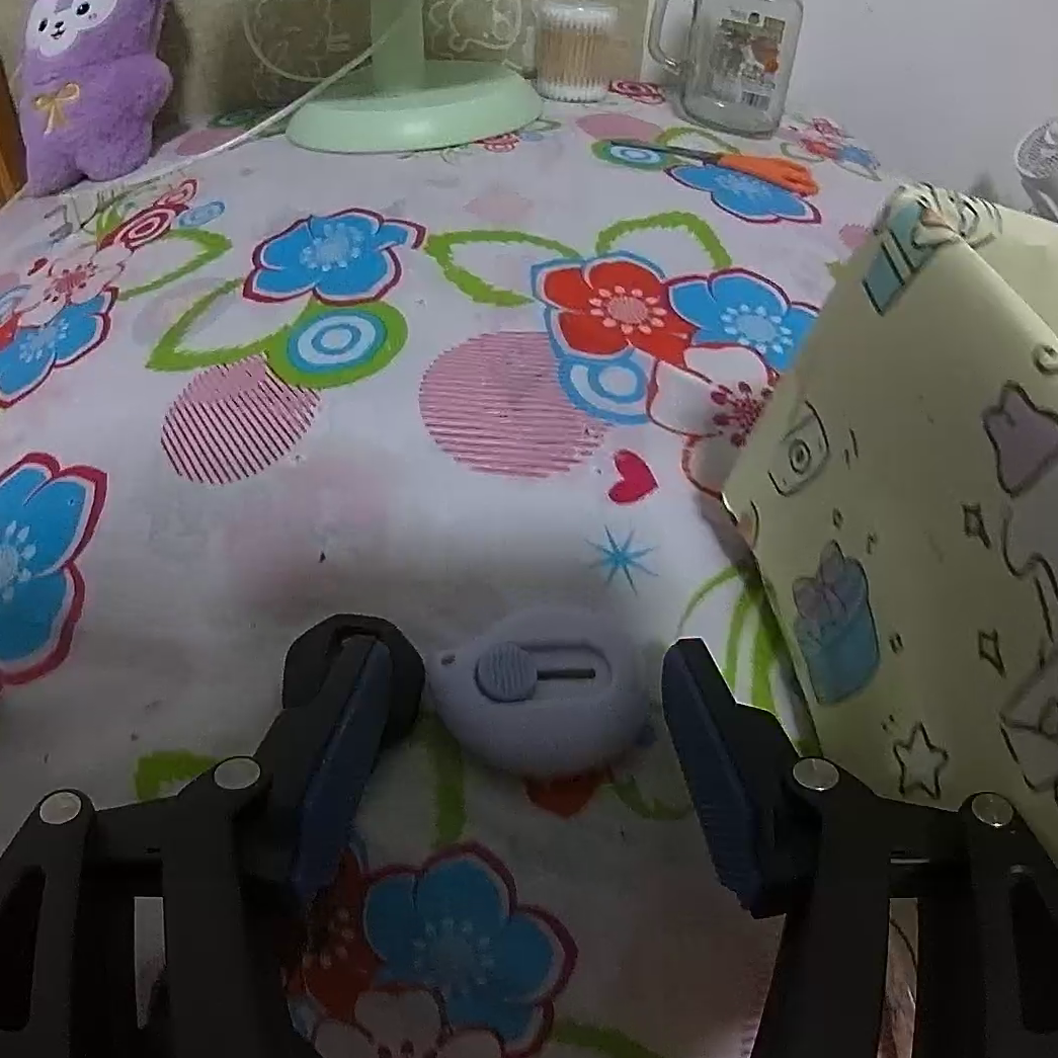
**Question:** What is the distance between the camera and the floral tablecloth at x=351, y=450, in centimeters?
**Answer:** 17.1 centimeters

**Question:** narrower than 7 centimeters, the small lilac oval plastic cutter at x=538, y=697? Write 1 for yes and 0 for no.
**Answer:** 1

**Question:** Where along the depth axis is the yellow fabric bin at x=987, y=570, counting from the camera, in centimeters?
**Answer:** 6.6 centimeters

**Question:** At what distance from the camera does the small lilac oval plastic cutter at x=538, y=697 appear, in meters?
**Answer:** 0.119 meters

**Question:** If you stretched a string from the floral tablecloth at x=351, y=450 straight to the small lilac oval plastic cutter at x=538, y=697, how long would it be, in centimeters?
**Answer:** 9.0 centimeters

